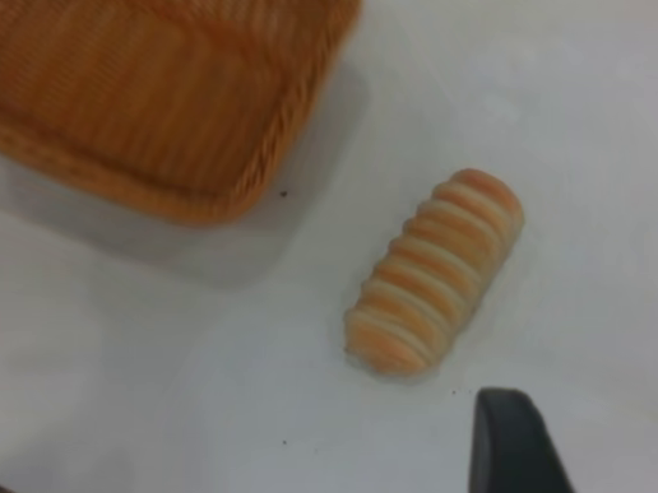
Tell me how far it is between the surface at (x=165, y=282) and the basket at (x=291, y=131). around 13.6 centimeters
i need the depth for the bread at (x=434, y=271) around 45.3 centimeters
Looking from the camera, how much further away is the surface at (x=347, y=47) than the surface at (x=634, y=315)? around 12.0 centimeters
